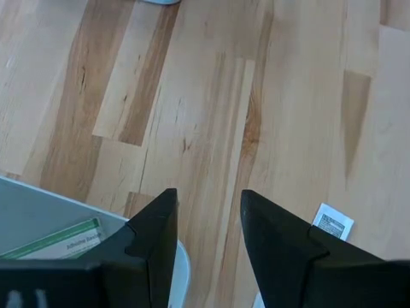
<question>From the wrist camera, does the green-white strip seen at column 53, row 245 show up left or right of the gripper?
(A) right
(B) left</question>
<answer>(B)</answer>
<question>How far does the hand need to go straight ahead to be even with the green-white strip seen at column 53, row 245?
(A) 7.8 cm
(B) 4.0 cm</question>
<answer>(A)</answer>
